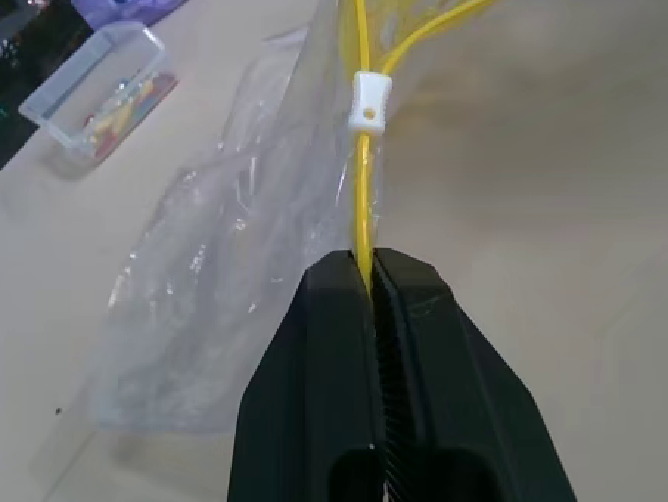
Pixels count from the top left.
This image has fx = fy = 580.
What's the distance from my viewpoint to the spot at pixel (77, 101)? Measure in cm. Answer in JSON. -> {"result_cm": 46.9}
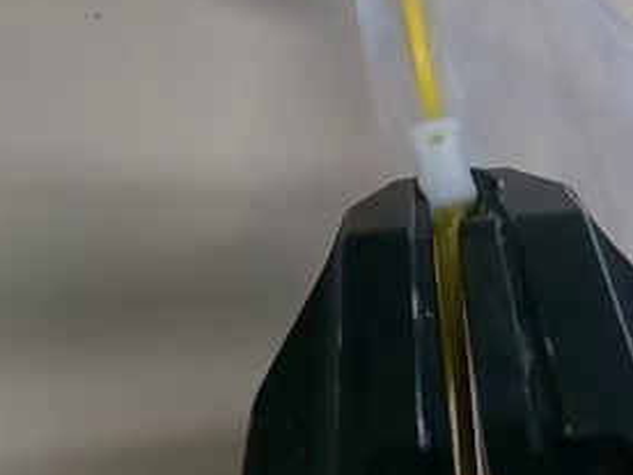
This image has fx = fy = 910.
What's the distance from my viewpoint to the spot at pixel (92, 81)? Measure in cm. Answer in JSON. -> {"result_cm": 17.8}
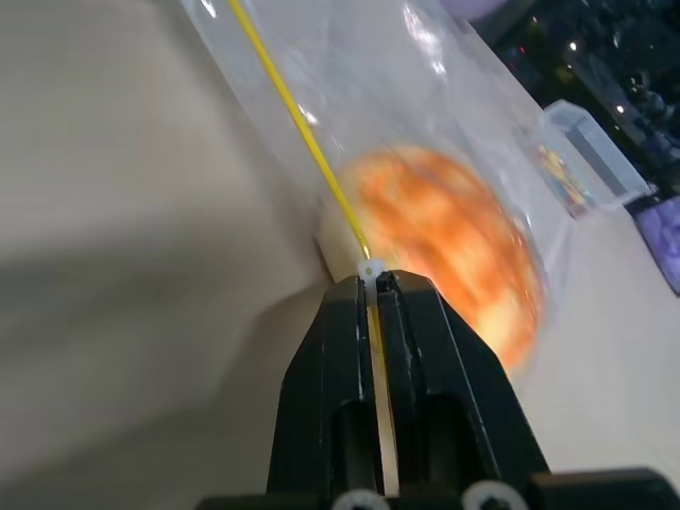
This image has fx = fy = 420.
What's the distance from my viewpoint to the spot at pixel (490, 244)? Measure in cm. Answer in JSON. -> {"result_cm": 13.7}
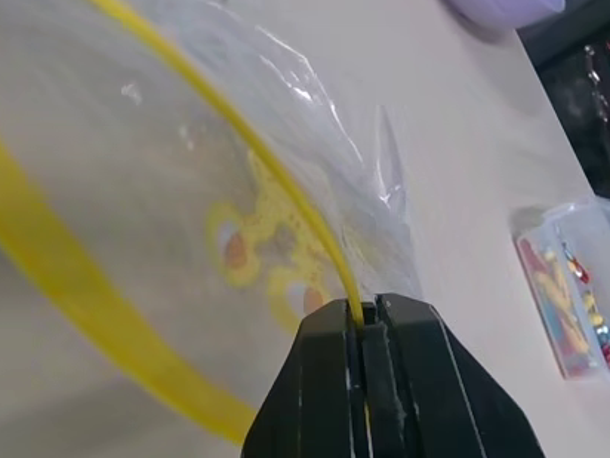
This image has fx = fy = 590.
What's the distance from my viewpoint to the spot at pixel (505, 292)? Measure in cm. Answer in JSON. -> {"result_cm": 31.0}
